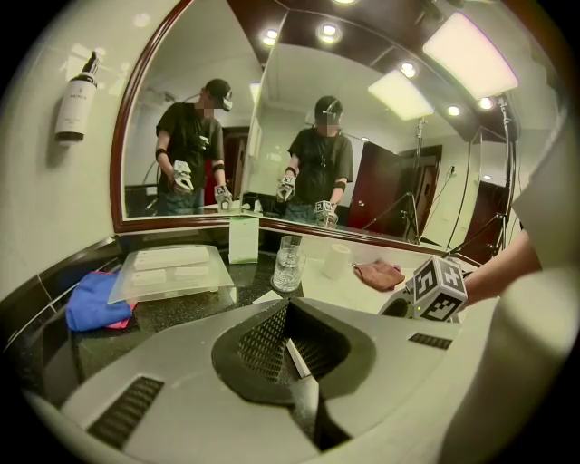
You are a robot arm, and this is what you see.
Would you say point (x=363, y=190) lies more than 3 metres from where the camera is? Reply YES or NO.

NO

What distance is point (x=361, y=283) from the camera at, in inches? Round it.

That's 17 inches.

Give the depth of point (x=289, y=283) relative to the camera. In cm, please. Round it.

It's roughly 34 centimetres from the lens.

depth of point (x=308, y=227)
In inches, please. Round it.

Approximately 19 inches.

